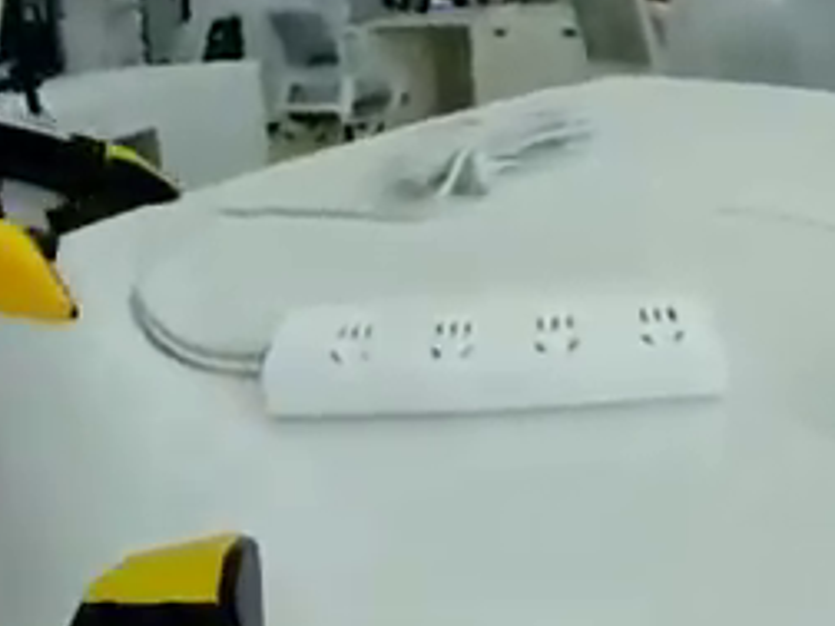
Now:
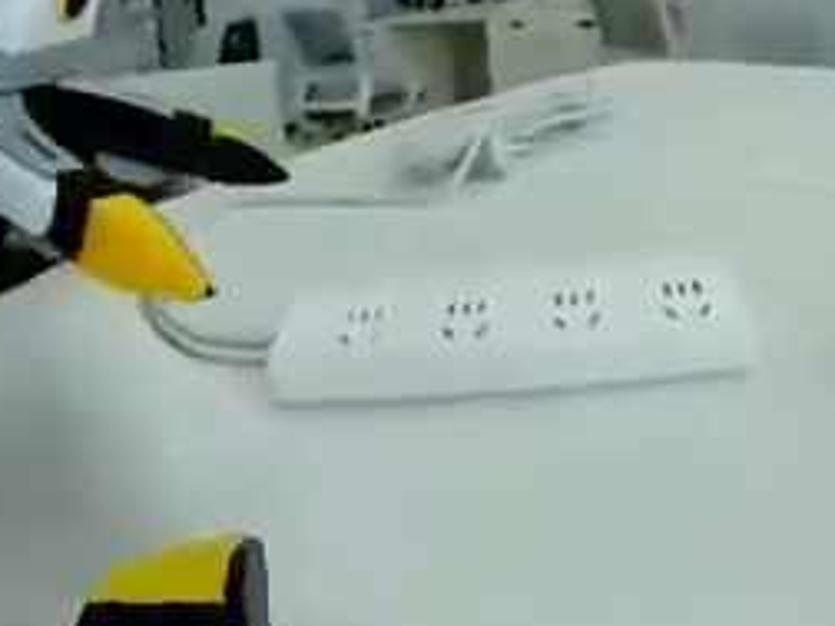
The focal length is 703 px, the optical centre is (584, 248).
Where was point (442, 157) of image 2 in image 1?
[429, 172]
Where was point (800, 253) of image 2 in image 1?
[772, 280]
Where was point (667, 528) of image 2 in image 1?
[639, 544]
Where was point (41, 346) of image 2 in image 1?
[34, 347]
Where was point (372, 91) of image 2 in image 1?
[355, 93]
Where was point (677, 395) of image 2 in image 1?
[651, 418]
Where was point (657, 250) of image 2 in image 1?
[635, 273]
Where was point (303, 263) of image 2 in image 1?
[290, 275]
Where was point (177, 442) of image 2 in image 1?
[172, 450]
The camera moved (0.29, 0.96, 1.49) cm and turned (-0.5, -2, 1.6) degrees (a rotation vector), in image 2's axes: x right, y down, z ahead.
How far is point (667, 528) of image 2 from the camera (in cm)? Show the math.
In image 1: (639, 544)
Lens distortion: too large to triangulate
Estimated depth ≈ 20.4 cm
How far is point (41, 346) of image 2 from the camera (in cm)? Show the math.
In image 1: (34, 347)
Lens distortion: too large to triangulate
Estimated depth ≈ 34.3 cm
